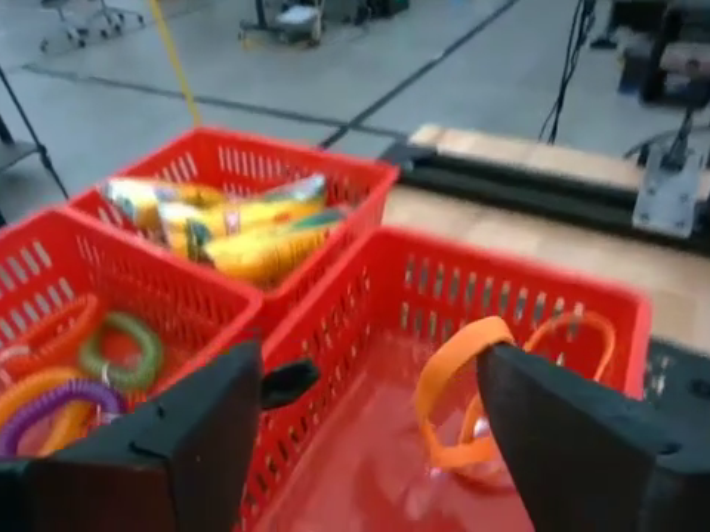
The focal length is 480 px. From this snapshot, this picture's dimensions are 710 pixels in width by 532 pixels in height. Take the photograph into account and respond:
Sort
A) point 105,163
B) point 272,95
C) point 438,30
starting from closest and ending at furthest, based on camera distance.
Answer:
point 105,163, point 272,95, point 438,30

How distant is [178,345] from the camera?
231mm

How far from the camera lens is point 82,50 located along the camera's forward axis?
4432 mm

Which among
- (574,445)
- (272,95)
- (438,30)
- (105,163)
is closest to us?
(574,445)

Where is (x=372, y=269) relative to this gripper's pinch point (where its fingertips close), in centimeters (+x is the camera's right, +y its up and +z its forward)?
(0.4, 1.8, 10.6)

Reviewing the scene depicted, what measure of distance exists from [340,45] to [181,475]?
13.918ft

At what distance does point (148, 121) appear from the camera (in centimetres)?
299.6

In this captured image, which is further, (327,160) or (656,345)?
(327,160)

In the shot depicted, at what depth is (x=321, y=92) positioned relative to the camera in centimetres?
316.8

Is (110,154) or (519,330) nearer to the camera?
(519,330)

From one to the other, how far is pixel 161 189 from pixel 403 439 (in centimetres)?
17.3

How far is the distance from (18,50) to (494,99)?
14.173 ft

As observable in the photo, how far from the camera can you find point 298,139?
264.9 cm

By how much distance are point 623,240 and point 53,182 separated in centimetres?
273.3

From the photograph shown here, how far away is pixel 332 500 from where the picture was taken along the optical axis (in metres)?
0.177

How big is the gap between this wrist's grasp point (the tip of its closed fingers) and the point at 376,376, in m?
0.111

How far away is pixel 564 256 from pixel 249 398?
0.461m

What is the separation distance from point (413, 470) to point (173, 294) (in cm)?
12.7

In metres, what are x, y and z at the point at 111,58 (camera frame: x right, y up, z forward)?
(-2.172, 1.855, 4.141)

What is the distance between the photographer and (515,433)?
0.091 metres

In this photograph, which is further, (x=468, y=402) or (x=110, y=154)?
(x=110, y=154)

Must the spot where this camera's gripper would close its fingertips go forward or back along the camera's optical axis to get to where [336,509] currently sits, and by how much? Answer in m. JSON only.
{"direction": "forward", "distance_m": 0.065}

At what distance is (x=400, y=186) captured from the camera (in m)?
0.609

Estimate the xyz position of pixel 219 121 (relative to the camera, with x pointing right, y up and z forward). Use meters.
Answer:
(-0.834, 0.886, 2.902)

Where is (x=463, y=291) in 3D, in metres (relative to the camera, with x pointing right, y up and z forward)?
(0.047, -0.011, 0.210)

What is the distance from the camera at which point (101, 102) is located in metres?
3.312

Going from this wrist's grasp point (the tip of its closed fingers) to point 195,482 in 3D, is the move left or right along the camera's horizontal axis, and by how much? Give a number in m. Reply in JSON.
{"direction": "left", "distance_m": 0.026}
